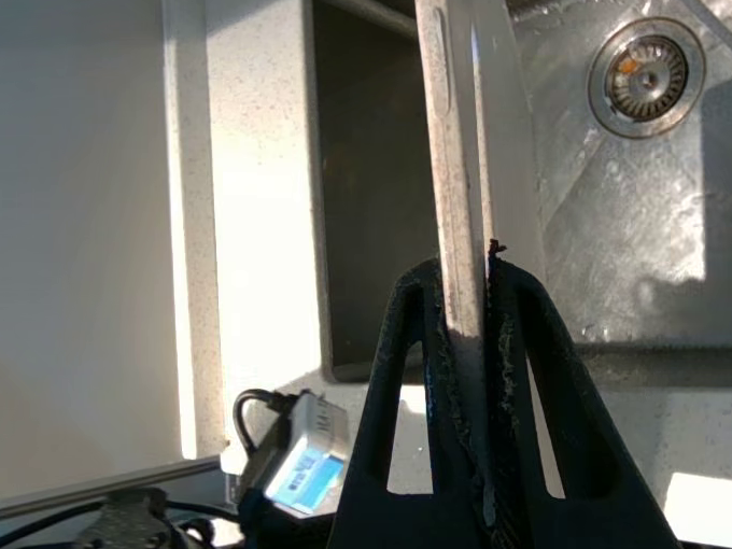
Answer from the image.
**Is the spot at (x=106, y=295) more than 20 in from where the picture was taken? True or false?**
True.

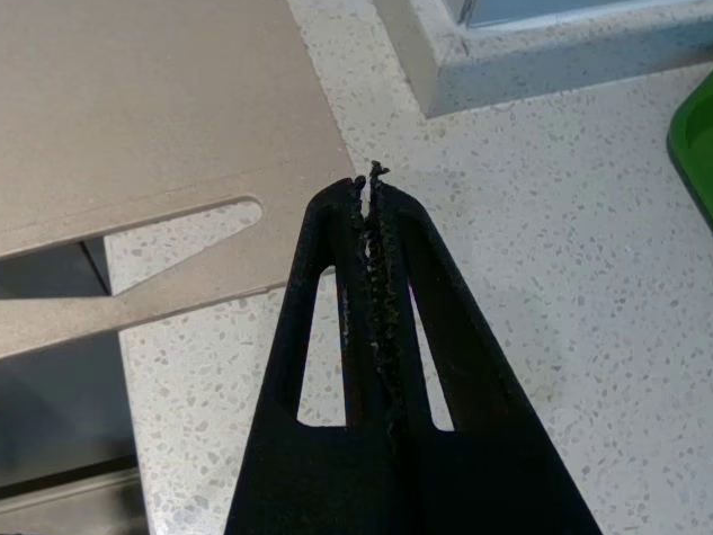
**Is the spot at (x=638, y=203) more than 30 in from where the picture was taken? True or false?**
False.

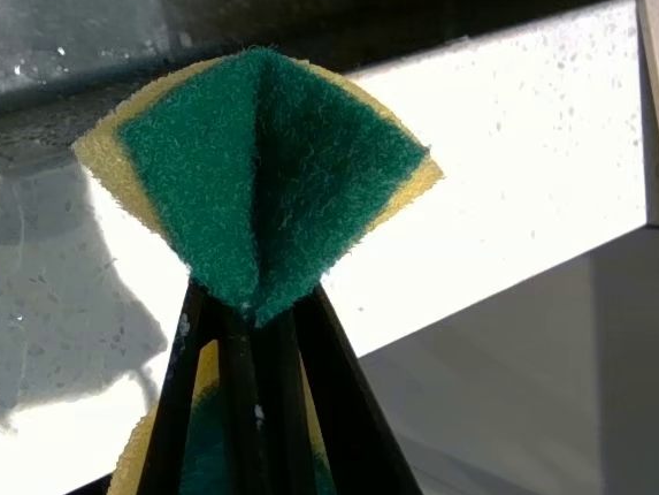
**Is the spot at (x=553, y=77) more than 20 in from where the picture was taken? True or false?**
False.

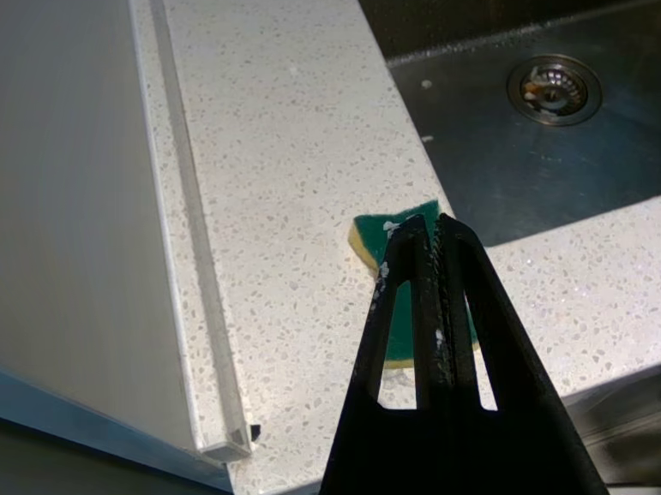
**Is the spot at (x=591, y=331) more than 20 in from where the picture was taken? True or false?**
False.

